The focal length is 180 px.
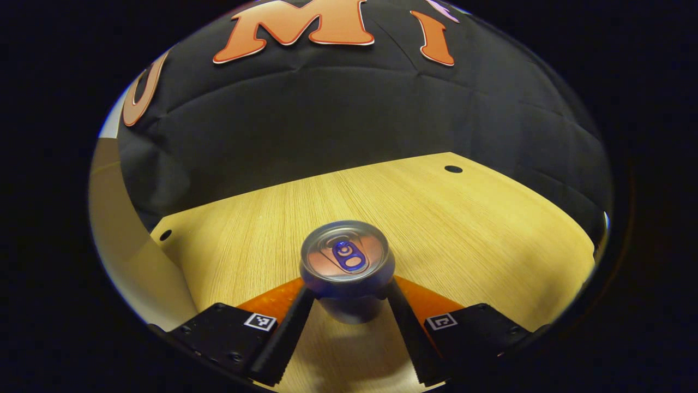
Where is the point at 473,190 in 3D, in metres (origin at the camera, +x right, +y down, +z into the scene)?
(0.326, -0.023, 0.367)

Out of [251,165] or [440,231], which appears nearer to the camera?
[440,231]

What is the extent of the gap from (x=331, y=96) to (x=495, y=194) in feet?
1.673

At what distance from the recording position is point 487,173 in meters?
0.442

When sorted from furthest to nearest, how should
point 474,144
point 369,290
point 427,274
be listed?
point 474,144 > point 427,274 > point 369,290

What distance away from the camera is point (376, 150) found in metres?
0.500

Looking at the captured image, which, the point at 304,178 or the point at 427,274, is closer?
the point at 427,274

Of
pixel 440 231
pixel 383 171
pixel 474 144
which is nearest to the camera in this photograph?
pixel 440 231

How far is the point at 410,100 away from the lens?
1.339 feet

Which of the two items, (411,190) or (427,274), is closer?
(427,274)

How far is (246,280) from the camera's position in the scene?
21.2cm

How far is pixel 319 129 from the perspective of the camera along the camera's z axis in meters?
0.408

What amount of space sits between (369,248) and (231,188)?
0.482 meters

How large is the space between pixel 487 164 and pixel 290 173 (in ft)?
2.937

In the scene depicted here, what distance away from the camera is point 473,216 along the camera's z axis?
28.7 cm

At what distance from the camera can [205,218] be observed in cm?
36.7

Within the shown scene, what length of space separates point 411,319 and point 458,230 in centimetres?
25.2

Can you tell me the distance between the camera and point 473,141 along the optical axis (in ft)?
1.936

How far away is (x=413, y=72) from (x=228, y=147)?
0.553 metres

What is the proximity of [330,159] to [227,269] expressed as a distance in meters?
0.399

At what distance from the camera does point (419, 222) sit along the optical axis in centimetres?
29.8

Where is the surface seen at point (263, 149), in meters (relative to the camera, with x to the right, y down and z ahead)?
(-0.216, -0.143, 0.394)

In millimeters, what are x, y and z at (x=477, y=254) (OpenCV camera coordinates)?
(208, 102, 209)
